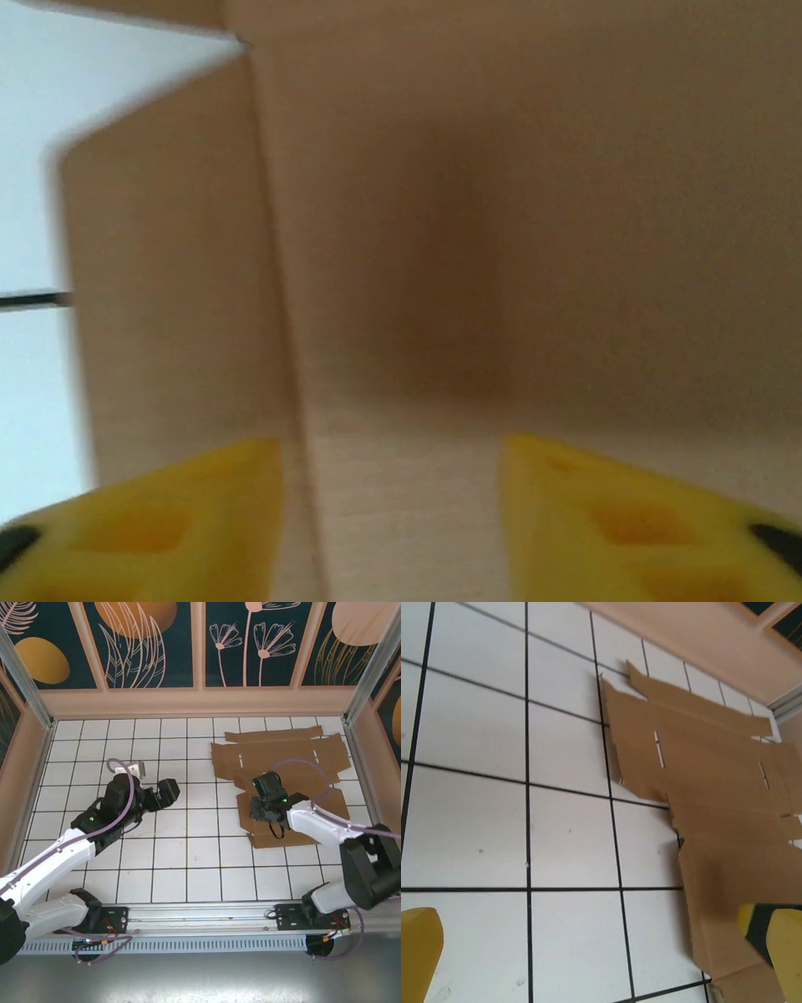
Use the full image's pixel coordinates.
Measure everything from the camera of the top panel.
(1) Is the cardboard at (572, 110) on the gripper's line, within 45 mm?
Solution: nope
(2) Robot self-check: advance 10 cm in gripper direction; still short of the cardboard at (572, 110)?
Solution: nope
